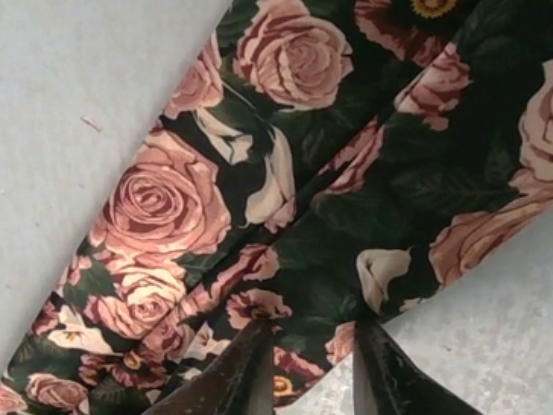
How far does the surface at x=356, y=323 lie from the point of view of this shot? Estimated at 13.6 cm.
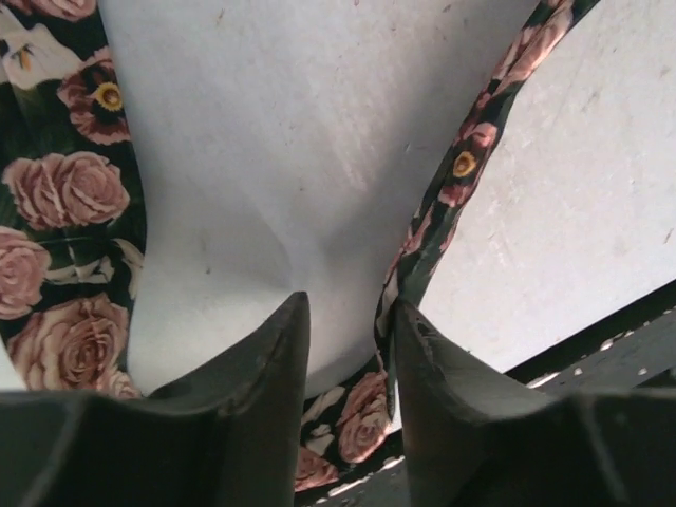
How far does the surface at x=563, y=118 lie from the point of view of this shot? Estimated at 14.6 cm.
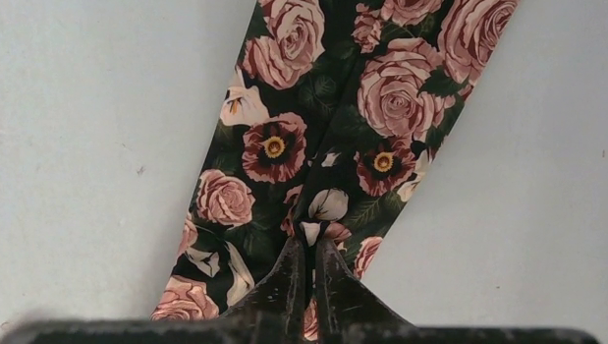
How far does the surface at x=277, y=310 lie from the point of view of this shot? Estimated at 8.4 cm.
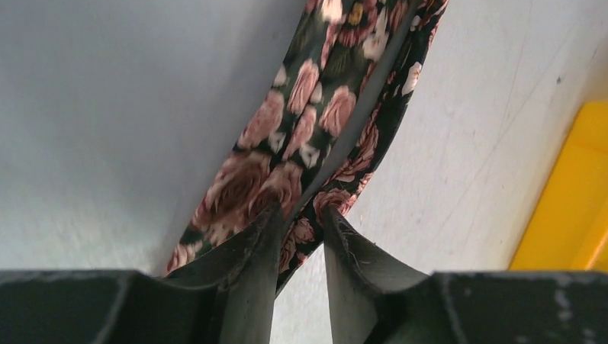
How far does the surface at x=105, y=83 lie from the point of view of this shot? Estimated at 9.7 cm.
